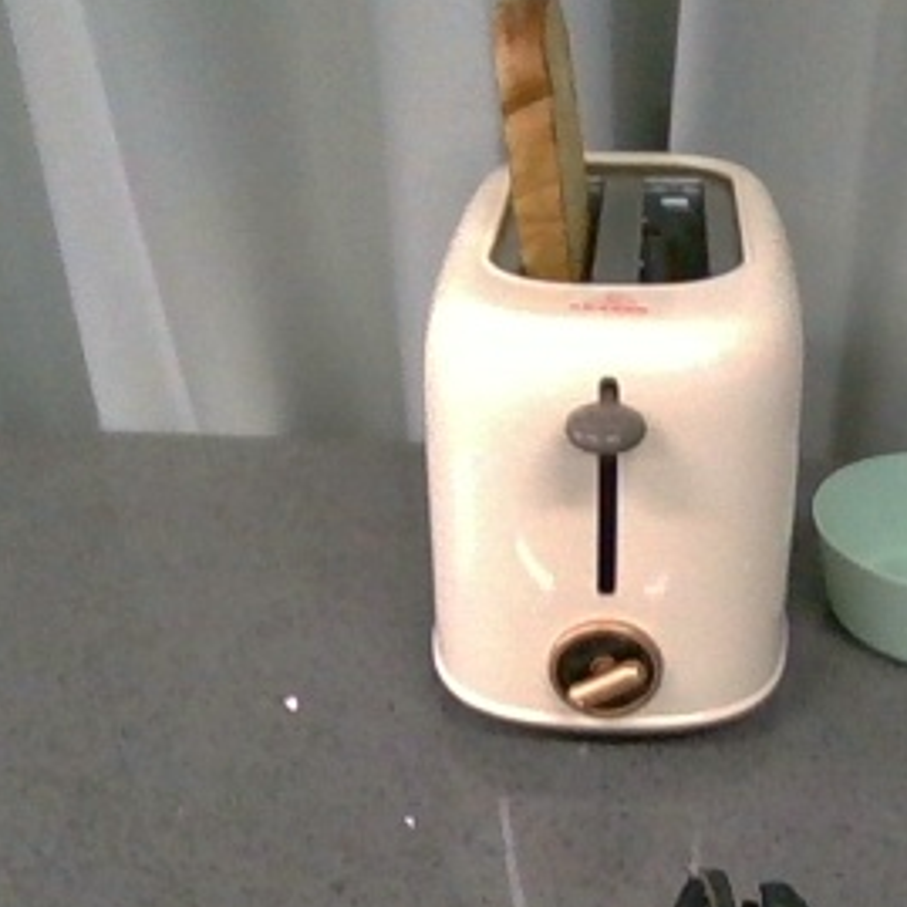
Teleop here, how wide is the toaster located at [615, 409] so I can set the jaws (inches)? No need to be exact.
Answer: ~5 inches
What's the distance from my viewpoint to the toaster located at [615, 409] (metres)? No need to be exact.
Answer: ~0.41 metres
